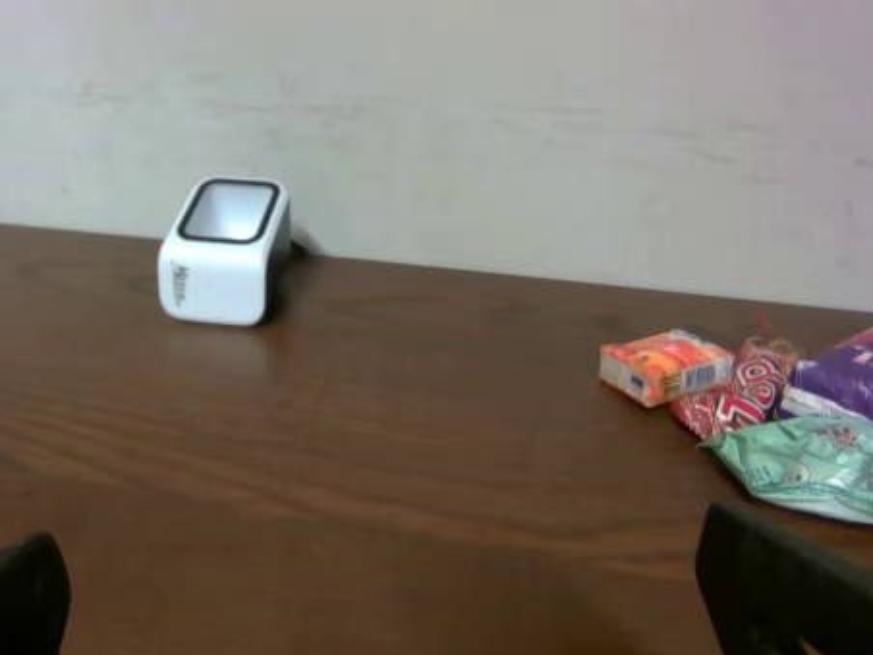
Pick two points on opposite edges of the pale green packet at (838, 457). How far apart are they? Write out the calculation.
Physical size ≈ 5.5 cm
Endpoints: (833, 516), (842, 420)
Apparent size = √((842 − 833)² + (516 − 420)²) = 96 px
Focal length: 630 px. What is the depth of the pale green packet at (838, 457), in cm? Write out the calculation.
Distance = focal length × physical size ÷ apparent size = 630 × 5.5 ÷ 96 = 36.1 cm
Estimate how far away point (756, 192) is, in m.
0.600
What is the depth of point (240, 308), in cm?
52.7
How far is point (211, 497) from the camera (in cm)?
36.3
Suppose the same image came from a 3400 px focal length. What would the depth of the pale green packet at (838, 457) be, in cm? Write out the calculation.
Distance = focal length × physical size ÷ apparent size = 3400 × 5.5 ÷ 96 = 194.8 cm
